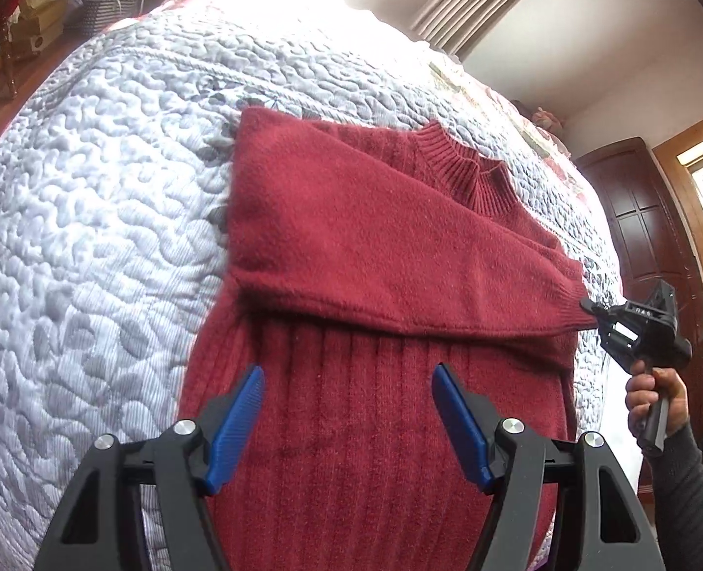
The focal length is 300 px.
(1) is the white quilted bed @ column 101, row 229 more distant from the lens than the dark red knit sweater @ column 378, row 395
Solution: no
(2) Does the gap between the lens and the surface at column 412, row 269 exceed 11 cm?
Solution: yes
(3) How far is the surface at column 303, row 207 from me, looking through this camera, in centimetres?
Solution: The surface at column 303, row 207 sits about 22.7 cm away.
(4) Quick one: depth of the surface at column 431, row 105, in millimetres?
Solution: Estimated at 336 mm.
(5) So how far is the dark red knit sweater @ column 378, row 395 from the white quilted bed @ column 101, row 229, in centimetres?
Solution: 23.1 cm or so.
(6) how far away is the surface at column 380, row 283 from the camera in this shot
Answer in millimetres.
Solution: I'd say 240 mm.
